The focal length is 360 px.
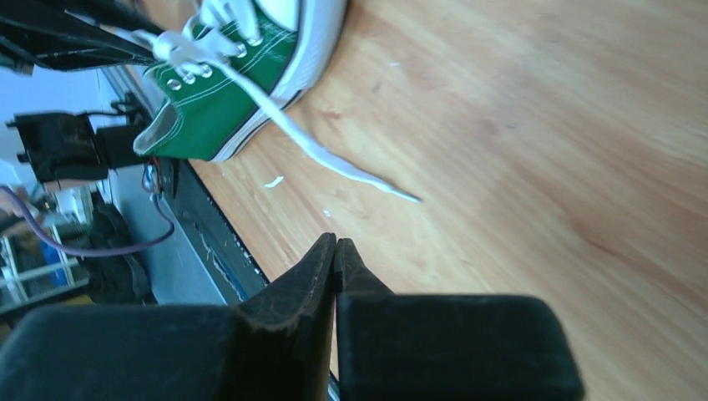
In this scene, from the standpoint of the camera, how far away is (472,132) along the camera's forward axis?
0.550ft

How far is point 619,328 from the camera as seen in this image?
142 mm

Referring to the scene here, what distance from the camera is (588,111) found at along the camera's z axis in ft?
0.432

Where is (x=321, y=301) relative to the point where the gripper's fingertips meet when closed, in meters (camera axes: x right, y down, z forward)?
(-0.001, 0.008, -0.058)

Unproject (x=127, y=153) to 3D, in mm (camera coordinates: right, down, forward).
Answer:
(-316, -64, 503)

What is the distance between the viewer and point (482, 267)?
18.1 cm

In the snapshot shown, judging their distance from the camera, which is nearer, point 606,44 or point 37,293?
point 606,44

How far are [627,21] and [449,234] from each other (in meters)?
0.114

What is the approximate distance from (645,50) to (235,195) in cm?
34.4

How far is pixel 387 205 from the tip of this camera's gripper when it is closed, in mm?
77

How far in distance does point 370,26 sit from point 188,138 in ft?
0.604

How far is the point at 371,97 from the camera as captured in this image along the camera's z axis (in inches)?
8.16

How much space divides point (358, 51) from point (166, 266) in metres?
0.630

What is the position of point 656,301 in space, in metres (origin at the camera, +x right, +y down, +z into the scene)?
(0.113, 0.038, 0.131)

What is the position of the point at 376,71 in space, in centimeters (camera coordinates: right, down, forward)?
(1.5, -7.1, 20.0)

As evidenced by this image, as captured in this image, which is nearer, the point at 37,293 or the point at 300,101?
the point at 300,101

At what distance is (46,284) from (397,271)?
4979 millimetres

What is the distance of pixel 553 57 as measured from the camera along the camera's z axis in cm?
13.6

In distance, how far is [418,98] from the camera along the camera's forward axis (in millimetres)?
184

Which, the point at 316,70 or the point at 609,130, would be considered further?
the point at 316,70

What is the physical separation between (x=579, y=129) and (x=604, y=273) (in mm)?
58

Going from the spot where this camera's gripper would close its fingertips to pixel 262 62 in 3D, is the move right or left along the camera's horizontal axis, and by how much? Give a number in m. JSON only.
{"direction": "left", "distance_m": 0.048}

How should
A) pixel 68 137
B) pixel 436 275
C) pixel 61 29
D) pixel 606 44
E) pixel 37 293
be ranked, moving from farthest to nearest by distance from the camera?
pixel 37 293 → pixel 68 137 → pixel 61 29 → pixel 436 275 → pixel 606 44

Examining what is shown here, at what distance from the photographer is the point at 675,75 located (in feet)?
0.369

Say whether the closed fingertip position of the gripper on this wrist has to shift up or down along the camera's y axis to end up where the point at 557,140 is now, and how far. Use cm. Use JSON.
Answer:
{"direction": "up", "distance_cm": 4.1}

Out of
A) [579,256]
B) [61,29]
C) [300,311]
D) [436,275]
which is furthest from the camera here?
[61,29]

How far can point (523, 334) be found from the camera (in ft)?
0.103
